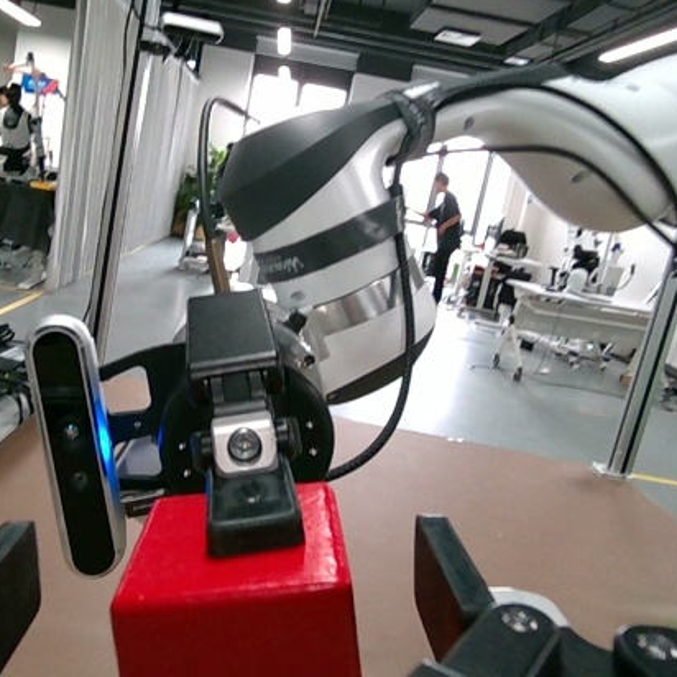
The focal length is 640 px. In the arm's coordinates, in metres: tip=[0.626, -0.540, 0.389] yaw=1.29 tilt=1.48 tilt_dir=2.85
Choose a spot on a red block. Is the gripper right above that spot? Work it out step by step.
Red block: pixel (193, 615)
Where the gripper would land: (217, 599)
Offset right in the picture: about -0.006 m
Offset up in the picture: about -0.001 m
Picture right, in the arm's axes = (cos(yaw), sin(yaw)) = (cos(1.29), sin(1.29)) = (0.277, 0.961)
Picture up, in the arm's axes = (-sin(yaw), cos(yaw)) = (-0.961, 0.277)
Move = offset right * picture right + offset up * picture up = -0.006 * (0.277, 0.961) + (-0.001) * (-0.961, 0.277) = (-0.001, -0.006) m
Target = tip + move = (0.626, -0.540) + (-0.001, -0.006) = (0.625, -0.546) m
Length of the move = sqrt((-0.001)^2 + (-0.006)^2) = 0.006 m
Lined up (within 0.02 m)? 0.006 < 0.02, so yes
